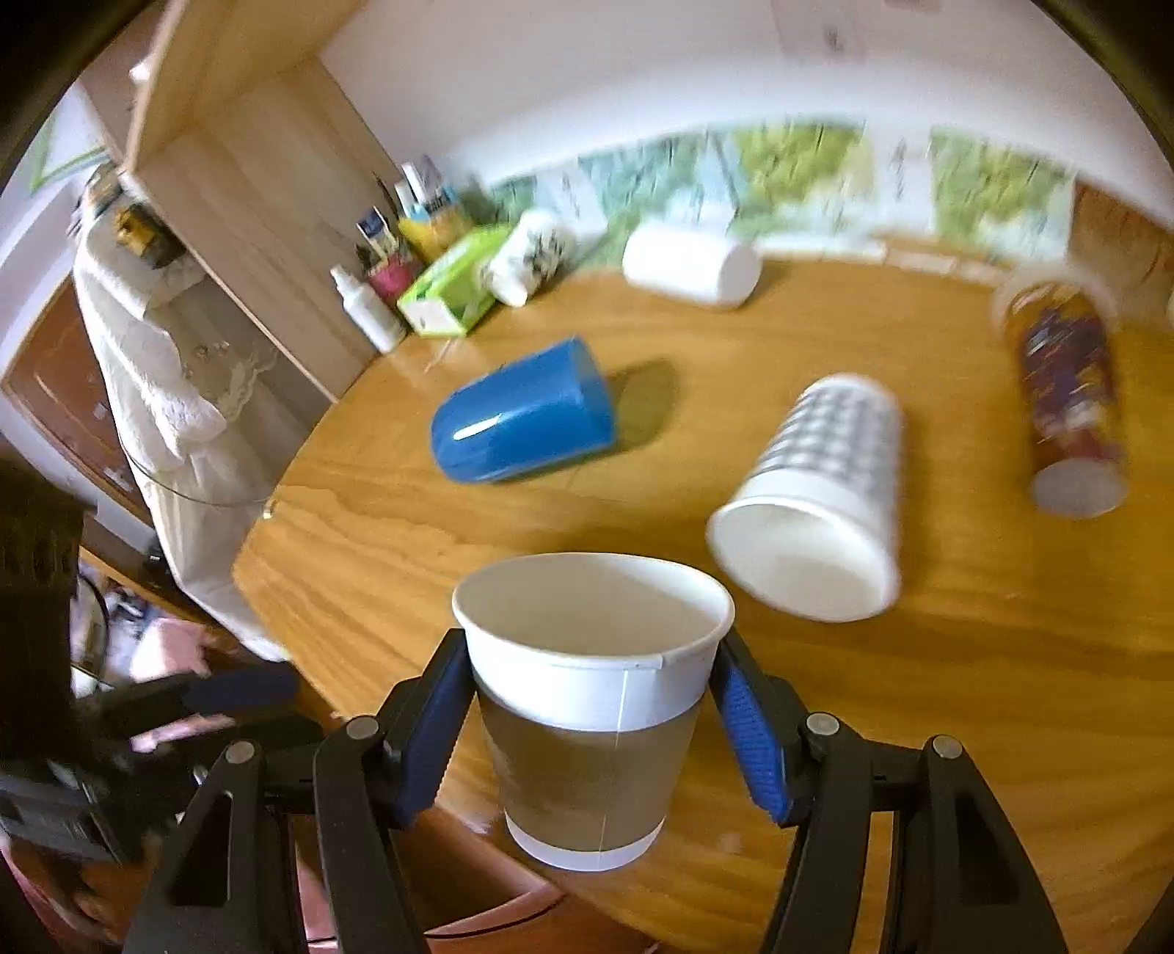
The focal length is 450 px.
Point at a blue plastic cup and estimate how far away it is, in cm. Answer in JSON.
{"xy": [544, 409], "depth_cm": 23.3}
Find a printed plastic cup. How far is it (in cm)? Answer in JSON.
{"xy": [605, 759], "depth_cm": 8.8}
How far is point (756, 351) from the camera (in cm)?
26.7
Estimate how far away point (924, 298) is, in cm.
23.6
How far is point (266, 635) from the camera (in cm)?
57.2
